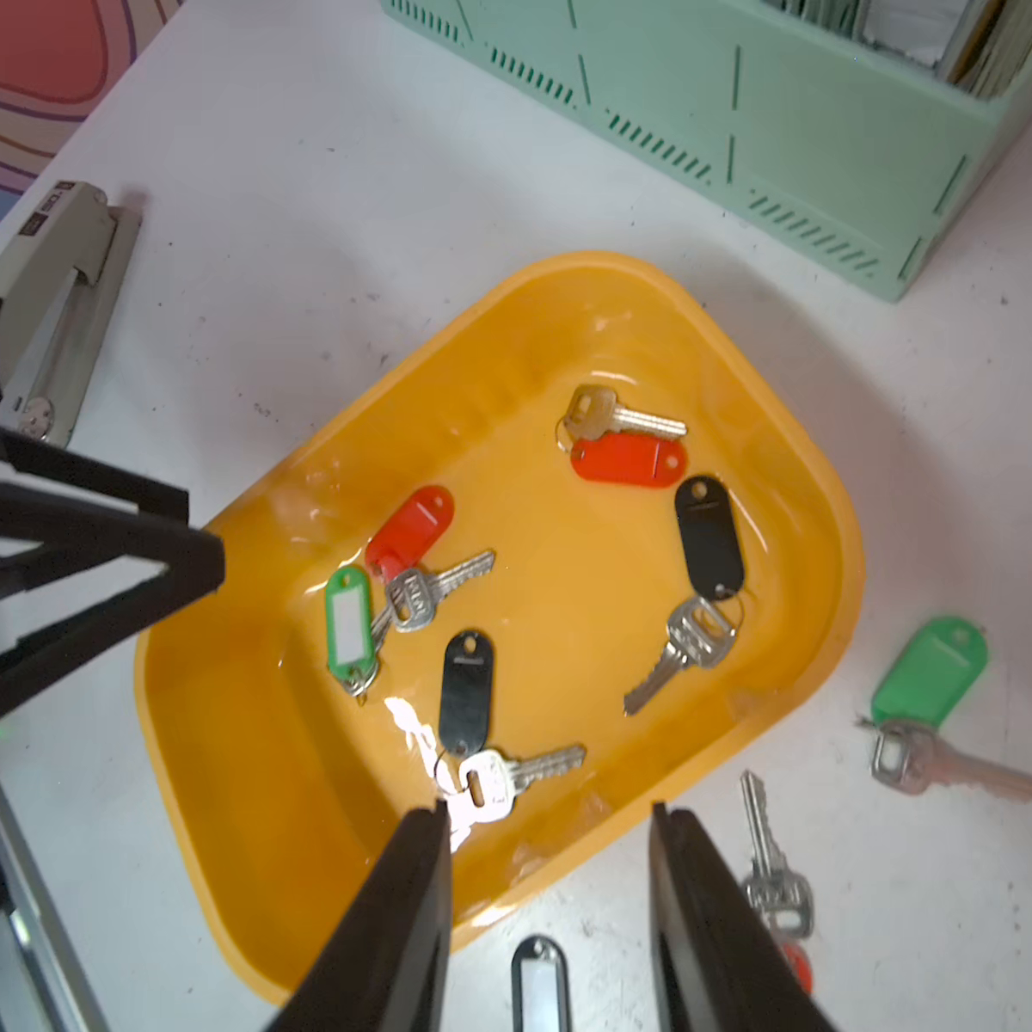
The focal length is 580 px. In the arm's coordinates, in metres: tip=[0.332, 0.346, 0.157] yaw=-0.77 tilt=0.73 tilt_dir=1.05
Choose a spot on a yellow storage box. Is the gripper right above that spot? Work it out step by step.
Yellow storage box: pixel (834, 537)
Where the gripper would land: (637, 743)
Gap right in the image ≈ 0.066 m
Gap up in the image ≈ 0.063 m
Image right, in the arm's axes = (cos(yaw), sin(yaw)) = (cos(-0.77), sin(-0.77)) = (0.718, -0.696)
Image up, in the arm's axes = (-sin(yaw), cos(yaw)) = (0.696, 0.718)
Move = gap right × image right + gap up × image up = 0.066 × (0.718, -0.696) + 0.063 × (0.696, 0.718) = (0.091, -0.001) m
Target = tip + move = (0.332, 0.346) + (0.091, -0.001) = (0.423, 0.345) m
Distance to move = √(0.091² + (-0.001)²) = 0.091 m
Lined up (within 0.02 m)? 0.091 ≥ 0.02, so no
